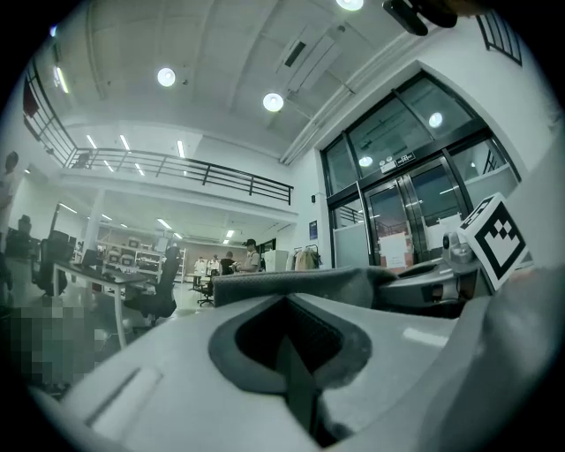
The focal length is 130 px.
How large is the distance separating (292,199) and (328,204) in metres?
1.40

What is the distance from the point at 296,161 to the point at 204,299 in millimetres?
5335

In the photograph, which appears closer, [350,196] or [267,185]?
[350,196]

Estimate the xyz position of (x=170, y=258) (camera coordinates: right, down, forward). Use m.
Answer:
(-1.244, 0.347, 1.186)

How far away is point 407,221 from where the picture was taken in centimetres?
155.5

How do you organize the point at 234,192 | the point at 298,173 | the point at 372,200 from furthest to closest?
the point at 298,173, the point at 234,192, the point at 372,200

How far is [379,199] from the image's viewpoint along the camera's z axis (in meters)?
2.02

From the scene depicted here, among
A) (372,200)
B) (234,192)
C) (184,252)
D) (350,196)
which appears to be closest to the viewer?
(372,200)

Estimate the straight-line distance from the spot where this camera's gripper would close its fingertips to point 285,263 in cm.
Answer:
382.0

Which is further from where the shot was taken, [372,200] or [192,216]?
[192,216]

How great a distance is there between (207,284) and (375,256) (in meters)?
4.30

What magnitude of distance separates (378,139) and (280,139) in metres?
3.24

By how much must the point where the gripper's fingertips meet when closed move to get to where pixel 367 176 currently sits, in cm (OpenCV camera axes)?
(157.2, -101.2, 206.4)

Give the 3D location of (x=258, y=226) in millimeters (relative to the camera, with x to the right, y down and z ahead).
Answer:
(-933, -15, 4792)

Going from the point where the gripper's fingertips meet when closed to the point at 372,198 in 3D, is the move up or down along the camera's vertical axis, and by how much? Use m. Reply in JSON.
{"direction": "up", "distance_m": 0.576}

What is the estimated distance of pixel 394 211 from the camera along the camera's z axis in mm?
1764

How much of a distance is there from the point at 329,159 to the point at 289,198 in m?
1.66

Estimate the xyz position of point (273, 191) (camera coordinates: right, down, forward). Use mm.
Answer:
(-310, -1053, 3819)

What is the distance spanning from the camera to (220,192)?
9.260 feet

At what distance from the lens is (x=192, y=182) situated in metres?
2.73

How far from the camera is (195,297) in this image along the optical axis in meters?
3.66

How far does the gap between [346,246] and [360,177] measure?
149.3 centimetres

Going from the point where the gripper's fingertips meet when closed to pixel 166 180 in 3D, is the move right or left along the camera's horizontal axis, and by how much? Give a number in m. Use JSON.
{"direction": "left", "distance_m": 2.594}

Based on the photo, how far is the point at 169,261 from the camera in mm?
1167

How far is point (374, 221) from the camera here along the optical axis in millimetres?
2064

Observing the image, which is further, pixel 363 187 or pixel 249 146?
pixel 249 146

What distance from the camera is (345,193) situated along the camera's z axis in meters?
2.63
